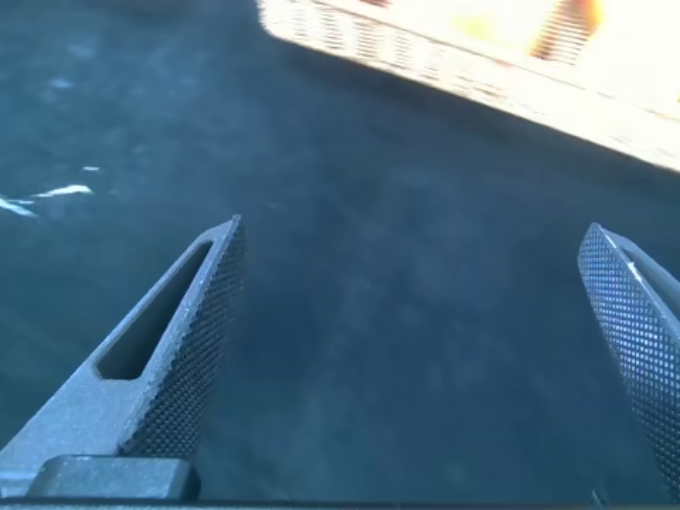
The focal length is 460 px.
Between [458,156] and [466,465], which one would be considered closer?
[466,465]

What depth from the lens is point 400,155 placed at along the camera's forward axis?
37.3cm

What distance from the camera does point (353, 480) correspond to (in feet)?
1.049

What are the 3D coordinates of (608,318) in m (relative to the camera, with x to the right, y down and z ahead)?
(0.069, 0.016, 0.112)

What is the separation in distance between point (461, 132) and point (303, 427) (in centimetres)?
26.0

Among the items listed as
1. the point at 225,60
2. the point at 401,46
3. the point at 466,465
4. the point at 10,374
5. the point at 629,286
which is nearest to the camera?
the point at 629,286

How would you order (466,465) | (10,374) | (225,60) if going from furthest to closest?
1. (225,60)
2. (10,374)
3. (466,465)

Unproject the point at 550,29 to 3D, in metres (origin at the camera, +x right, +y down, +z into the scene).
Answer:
(0.176, -0.189, 0.371)

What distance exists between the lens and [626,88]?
0.974 ft

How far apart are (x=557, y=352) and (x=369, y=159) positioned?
0.207 m

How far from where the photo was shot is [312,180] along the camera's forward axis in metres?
0.379

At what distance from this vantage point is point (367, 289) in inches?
13.82

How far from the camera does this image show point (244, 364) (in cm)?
35.1

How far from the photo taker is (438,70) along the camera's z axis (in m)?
0.358

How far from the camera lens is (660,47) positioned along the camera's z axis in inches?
12.63

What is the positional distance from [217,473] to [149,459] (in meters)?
0.299

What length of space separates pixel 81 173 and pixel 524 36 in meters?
0.380

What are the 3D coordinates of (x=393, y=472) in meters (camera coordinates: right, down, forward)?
(0.038, 0.152, 0.317)

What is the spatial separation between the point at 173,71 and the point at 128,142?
76mm

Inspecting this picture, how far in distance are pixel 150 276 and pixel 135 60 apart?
204 millimetres

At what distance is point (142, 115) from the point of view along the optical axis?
41.6cm

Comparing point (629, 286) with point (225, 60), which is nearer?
point (629, 286)
